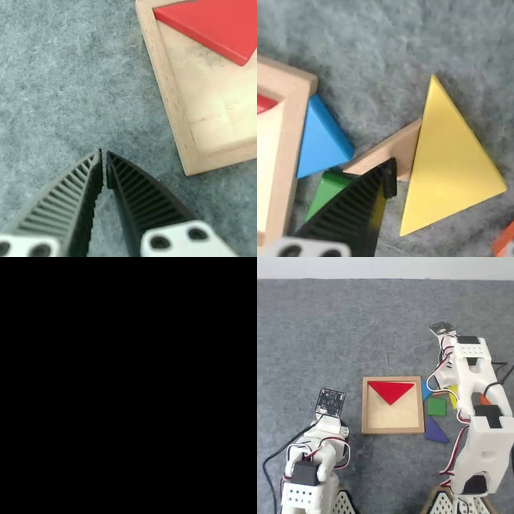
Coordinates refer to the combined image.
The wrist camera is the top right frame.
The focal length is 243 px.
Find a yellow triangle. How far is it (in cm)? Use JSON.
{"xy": [449, 155], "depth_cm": 11.2}
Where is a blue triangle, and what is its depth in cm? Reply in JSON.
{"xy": [321, 139], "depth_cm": 11.3}
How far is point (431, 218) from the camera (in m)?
0.131
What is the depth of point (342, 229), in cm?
8.1
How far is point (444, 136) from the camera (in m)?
0.108
